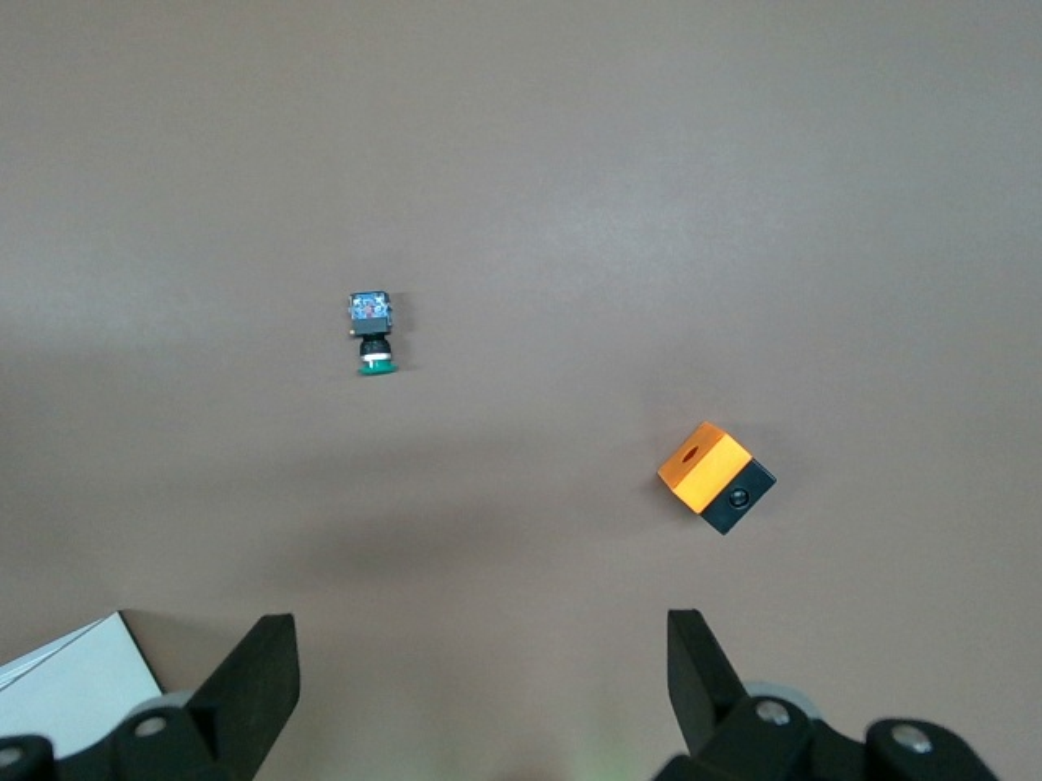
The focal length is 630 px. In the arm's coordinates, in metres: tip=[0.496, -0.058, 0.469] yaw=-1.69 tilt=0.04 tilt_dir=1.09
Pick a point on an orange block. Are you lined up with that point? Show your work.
Orange block: pixel (715, 479)
Going straight down, the gripper lands at: (528, 404)
Offset right in the image ≈ 0.169 m
Offset up in the image ≈ -0.060 m
Image right, in the arm's axes = (cos(yaw), sin(yaw)) = (cos(-1.69), sin(-1.69)) = (-0.119, -0.993)
Image up, in the arm's axes = (-sin(yaw), cos(yaw)) = (0.993, -0.119)
Move = offset right * image right + offset up * image up = 0.169 * (-0.119, -0.993) + (-0.060) * (0.993, -0.119) = (-0.080, -0.161) m
Goal = tip + move = (0.496, -0.058) + (-0.080, -0.161) = (0.416, -0.219) m
Length of the move = sqrt((-0.080)^2 + (-0.161)^2) = 0.180 m
Lined up (within 0.02 m)? 0.180 >= 0.02, so no
